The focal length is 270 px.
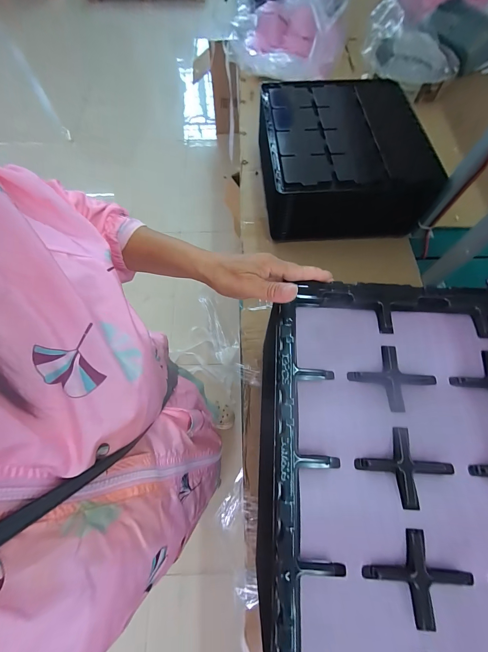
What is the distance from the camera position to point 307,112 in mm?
635

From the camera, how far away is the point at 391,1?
0.798 meters

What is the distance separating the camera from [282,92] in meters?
0.677

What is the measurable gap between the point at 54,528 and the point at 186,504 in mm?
185

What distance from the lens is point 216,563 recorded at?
100.0 cm

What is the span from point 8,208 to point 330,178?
0.549 metres

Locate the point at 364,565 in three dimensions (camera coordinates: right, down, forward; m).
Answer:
(0.101, 0.202, 0.231)

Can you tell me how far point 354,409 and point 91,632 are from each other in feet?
0.804

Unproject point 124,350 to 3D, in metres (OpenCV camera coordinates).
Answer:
(-0.088, 0.018, 0.200)

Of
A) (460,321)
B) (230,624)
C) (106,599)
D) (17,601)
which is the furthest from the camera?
(230,624)

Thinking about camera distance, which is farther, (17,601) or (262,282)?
(262,282)

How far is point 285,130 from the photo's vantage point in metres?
0.616

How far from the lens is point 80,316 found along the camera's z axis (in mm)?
176

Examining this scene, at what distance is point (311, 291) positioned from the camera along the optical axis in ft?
1.010

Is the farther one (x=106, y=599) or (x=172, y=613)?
(x=172, y=613)

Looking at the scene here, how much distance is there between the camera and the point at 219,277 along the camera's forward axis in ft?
0.951

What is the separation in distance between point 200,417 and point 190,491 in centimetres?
8.6

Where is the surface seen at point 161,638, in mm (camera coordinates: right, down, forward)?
(-288, 1083, 951)

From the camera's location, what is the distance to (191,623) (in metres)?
0.978

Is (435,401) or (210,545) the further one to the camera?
(210,545)

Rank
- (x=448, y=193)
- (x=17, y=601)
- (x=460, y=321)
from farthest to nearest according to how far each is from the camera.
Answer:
(x=448, y=193) → (x=460, y=321) → (x=17, y=601)

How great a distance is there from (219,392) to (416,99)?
129.9 centimetres

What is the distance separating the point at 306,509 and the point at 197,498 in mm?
158
